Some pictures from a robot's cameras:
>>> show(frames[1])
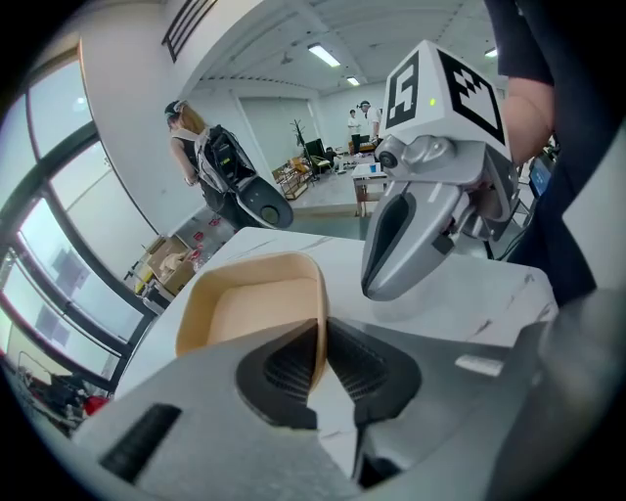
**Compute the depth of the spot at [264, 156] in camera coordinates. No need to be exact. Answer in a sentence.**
From where the picture was taken, the spot at [264, 156] is about 2.8 m away.

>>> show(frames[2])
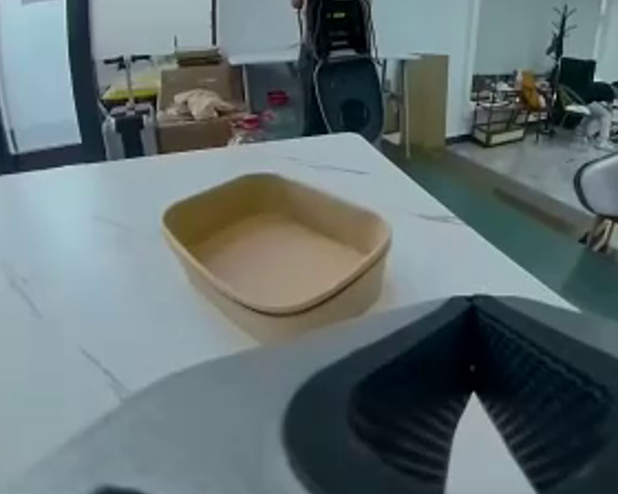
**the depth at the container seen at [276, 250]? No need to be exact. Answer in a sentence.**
The camera's distance to the container seen at [276, 250] comes out to 0.3 m.

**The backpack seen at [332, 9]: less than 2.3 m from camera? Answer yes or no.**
Yes

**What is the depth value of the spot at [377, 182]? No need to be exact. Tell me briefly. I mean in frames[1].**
The scene depth at the spot at [377, 182] is 1.2 m.

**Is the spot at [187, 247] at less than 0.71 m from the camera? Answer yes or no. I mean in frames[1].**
No

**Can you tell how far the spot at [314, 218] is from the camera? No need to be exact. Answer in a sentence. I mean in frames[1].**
The camera sees the spot at [314, 218] at a depth of 2.0 m.

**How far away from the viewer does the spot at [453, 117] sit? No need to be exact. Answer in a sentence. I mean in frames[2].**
Relative to the camera, the spot at [453, 117] sits at a depth of 3.1 m.

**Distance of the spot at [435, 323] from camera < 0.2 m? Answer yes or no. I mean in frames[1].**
Yes

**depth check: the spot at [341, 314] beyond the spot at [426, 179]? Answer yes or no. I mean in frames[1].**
Yes

